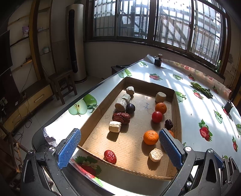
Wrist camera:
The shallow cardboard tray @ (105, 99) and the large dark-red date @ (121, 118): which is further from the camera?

shallow cardboard tray

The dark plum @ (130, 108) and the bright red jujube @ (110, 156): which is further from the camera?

dark plum

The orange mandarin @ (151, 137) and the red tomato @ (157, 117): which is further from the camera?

red tomato

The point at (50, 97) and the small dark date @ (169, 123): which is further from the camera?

point at (50, 97)

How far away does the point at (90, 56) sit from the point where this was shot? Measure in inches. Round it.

68

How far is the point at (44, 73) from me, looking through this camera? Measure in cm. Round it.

125

